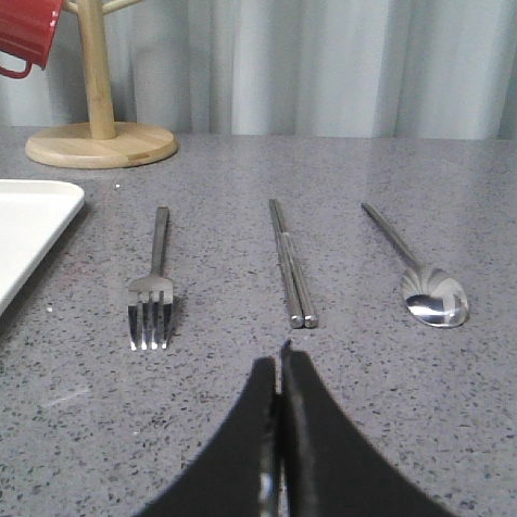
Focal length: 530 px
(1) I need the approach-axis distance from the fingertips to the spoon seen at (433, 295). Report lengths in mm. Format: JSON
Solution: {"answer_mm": 182}
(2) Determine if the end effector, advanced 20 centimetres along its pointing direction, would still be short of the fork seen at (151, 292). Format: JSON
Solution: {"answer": false}
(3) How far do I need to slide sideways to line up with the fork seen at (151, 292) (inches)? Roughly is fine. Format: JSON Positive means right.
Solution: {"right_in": -3}
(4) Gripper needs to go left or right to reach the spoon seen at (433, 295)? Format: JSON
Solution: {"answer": "right"}
